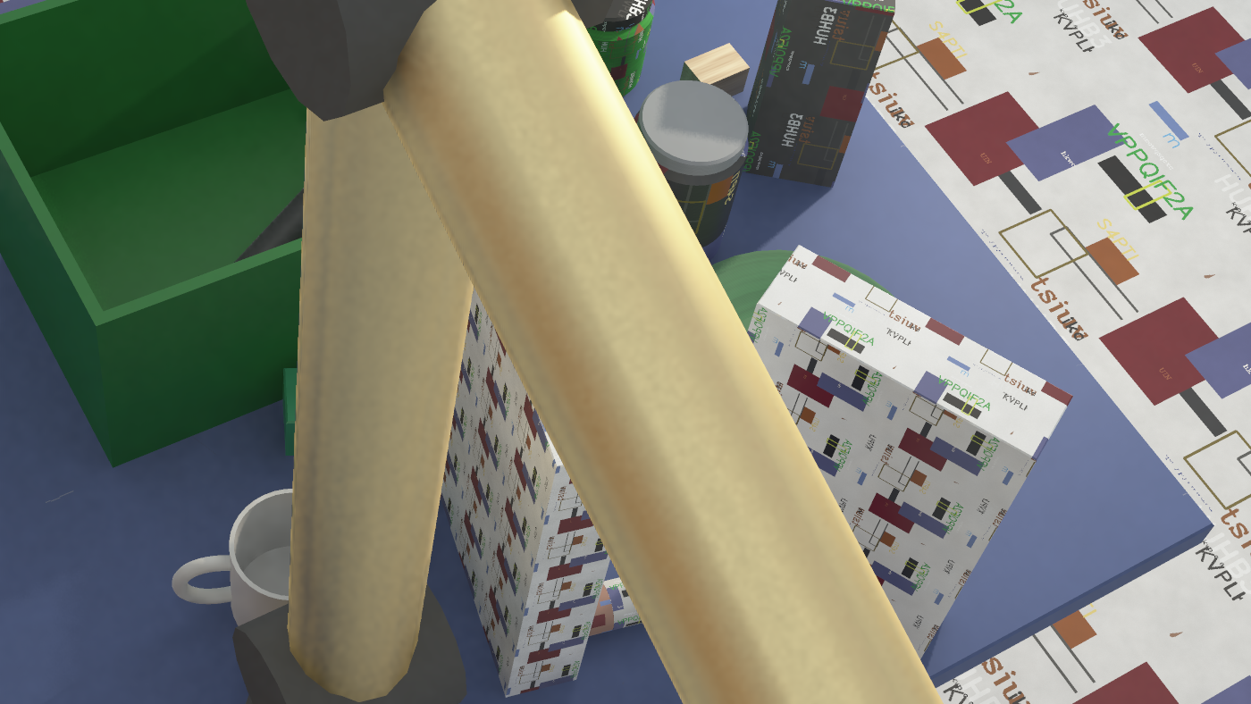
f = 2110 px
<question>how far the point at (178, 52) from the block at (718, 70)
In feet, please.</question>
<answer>1.4</answer>
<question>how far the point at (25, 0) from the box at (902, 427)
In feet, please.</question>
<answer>5.3</answer>
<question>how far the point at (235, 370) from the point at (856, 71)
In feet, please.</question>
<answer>1.6</answer>
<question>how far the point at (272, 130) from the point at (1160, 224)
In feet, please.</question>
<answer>4.3</answer>
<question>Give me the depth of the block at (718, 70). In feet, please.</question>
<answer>5.5</answer>
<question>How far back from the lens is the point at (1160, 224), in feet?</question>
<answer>8.4</answer>
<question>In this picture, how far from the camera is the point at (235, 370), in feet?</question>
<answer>4.6</answer>
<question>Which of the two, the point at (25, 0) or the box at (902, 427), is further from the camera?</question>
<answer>point at (25, 0)</answer>
